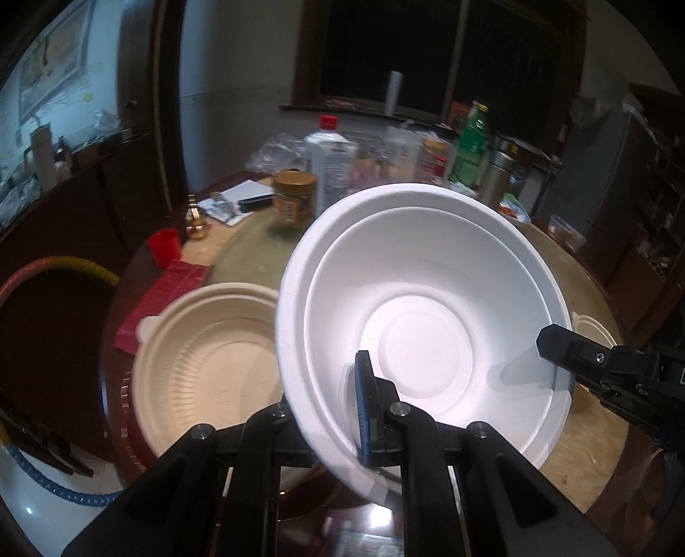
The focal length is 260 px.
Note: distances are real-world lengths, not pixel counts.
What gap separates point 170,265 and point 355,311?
36.5 centimetres

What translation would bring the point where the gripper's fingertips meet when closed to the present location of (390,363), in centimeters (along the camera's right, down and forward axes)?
(2.7, 0.4, 0.3)

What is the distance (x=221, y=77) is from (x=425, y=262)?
5.873ft

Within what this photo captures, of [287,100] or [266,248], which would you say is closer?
[266,248]

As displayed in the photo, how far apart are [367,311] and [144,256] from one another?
0.454 meters

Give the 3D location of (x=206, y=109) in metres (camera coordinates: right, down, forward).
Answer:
(-0.859, -1.164, 1.252)

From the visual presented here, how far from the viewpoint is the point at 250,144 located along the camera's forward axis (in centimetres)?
144.7

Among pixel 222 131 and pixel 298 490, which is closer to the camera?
pixel 298 490

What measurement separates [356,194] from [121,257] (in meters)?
1.282

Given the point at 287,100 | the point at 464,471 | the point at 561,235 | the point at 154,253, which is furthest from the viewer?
the point at 287,100

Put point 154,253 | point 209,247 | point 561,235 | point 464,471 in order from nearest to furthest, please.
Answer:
1. point 464,471
2. point 154,253
3. point 209,247
4. point 561,235

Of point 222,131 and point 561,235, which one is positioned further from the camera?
point 222,131

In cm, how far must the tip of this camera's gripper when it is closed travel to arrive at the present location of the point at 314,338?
3.6

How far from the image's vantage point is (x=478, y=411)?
125mm

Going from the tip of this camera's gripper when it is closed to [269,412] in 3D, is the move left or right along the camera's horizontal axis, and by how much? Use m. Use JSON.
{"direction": "left", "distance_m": 0.023}

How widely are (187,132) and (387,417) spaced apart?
1.980m

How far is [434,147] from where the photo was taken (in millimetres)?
469

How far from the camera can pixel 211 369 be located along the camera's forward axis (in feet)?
0.619

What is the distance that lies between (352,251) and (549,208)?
6.656 feet

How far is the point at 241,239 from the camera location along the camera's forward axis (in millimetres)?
439

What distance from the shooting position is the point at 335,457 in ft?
0.220

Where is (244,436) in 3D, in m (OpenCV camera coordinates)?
(-0.028, 0.043, 0.066)

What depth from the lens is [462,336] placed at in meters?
0.148

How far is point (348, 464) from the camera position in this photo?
0.066 meters

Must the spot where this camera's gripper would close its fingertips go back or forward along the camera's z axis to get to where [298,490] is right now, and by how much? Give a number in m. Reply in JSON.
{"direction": "forward", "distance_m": 0.055}

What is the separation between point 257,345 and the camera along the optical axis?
207mm

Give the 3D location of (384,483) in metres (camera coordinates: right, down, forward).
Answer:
(0.014, 0.059, 0.064)
